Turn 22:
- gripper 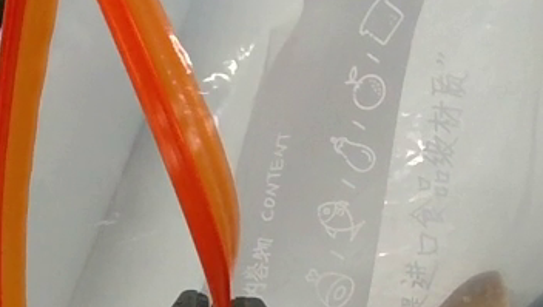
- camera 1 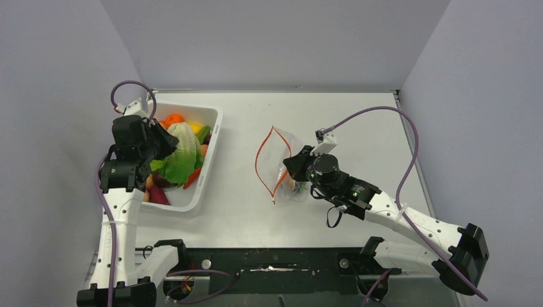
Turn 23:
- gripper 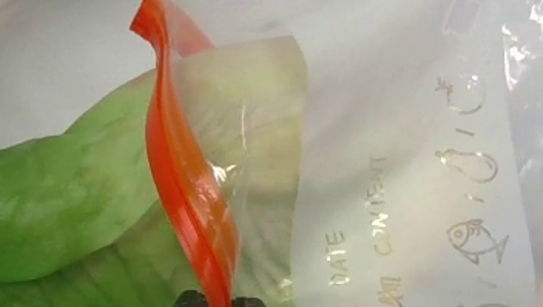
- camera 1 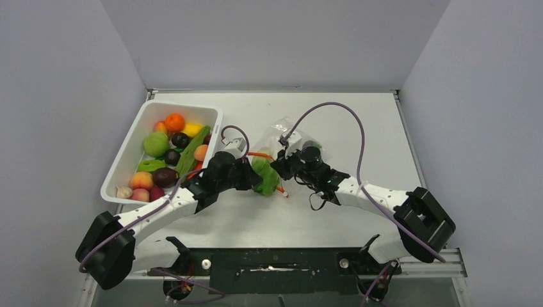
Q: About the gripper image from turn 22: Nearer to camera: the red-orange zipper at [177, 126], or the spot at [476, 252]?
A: The red-orange zipper at [177, 126].
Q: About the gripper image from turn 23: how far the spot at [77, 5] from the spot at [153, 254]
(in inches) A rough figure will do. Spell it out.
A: Ten inches.
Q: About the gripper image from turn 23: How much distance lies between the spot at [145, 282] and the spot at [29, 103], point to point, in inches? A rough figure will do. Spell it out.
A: Nine inches.
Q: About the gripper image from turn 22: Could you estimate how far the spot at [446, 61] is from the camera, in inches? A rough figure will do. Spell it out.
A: Fifteen inches.
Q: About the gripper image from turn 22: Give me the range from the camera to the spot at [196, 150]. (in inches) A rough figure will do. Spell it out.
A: Five inches.
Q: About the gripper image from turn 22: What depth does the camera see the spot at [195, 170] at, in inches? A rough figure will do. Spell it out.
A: Five inches.
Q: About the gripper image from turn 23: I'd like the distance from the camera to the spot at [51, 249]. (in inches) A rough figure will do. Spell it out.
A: Six inches.
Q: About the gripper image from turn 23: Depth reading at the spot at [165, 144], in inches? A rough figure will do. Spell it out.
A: Five inches.
